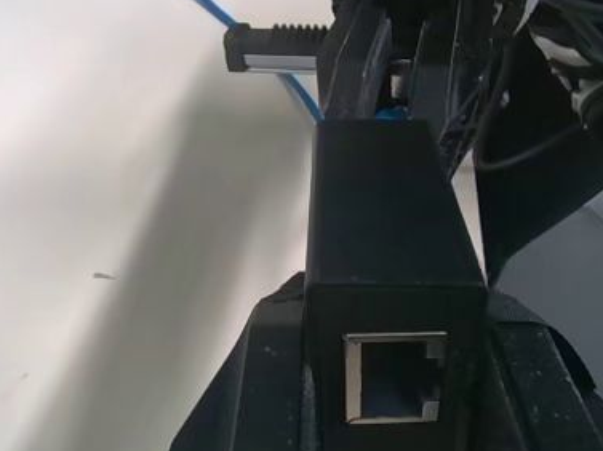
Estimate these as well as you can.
Q1. Need the farther of the spot at [200, 173] and the spot at [471, 359] from the camera.
A1. The spot at [200, 173].

Q2. I want to know how far the spot at [506, 376] is from the camera. In centimeters, please. A rough figure will do.
A2. About 7 centimetres.

Q3. Is the spot at [397, 336] in excess of 10 centimetres from the lens? (yes/no)
A3. No.

Q4. Distance from the spot at [506, 376] to the spot at [586, 399] (centimeters)? A rough figure will do.
A4. About 1 centimetre.

